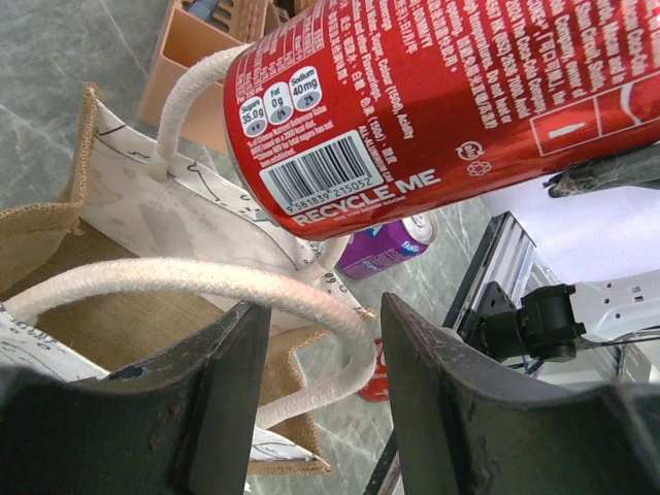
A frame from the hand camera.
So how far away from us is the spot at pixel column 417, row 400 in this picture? Close to 0.098 meters.
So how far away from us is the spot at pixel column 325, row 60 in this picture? Close to 0.091 meters.
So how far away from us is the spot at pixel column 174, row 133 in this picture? Close to 0.201 meters.
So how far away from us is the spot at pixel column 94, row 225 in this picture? Close to 0.317 meters.
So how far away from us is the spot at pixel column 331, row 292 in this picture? Close to 0.270 meters.
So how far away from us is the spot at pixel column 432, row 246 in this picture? Close to 0.597 meters.
